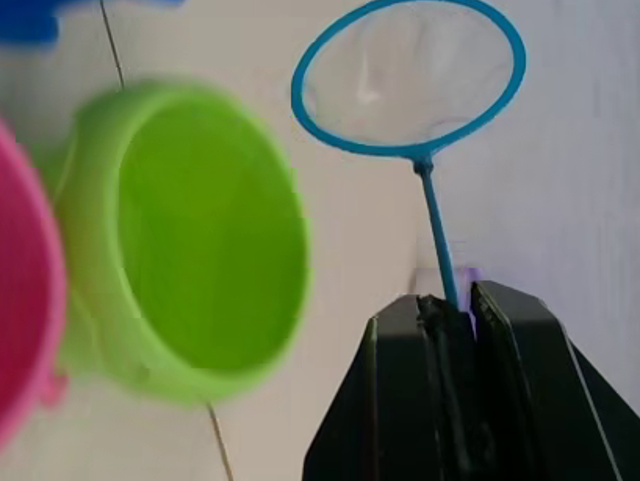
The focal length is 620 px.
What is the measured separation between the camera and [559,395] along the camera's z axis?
61mm

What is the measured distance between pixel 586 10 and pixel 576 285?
289 millimetres

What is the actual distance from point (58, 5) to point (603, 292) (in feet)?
2.021

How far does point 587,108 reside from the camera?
62.2cm

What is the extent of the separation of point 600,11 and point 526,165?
16.6 centimetres

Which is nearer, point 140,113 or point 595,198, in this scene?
point 140,113

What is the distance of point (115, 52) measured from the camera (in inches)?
11.48

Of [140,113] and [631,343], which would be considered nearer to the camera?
[140,113]

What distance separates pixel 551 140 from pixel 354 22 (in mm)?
492

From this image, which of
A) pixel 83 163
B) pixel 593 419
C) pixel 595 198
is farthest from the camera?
pixel 595 198

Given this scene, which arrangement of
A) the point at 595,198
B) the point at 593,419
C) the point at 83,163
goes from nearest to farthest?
the point at 593,419, the point at 83,163, the point at 595,198

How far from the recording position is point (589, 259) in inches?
25.86

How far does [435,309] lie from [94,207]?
0.394 ft

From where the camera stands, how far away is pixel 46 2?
20.0 cm

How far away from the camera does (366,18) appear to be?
212 mm

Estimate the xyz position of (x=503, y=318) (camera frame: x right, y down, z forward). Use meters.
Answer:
(0.022, 0.009, 0.072)

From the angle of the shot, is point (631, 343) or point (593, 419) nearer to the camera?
point (593, 419)

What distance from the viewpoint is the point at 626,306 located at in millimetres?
650

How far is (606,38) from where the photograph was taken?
1.962 feet

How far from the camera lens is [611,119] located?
2.013 feet

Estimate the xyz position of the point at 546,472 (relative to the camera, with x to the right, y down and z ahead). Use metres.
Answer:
(0.021, 0.022, 0.054)

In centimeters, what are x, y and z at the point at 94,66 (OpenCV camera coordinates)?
(-9.4, -7.3, 27.8)
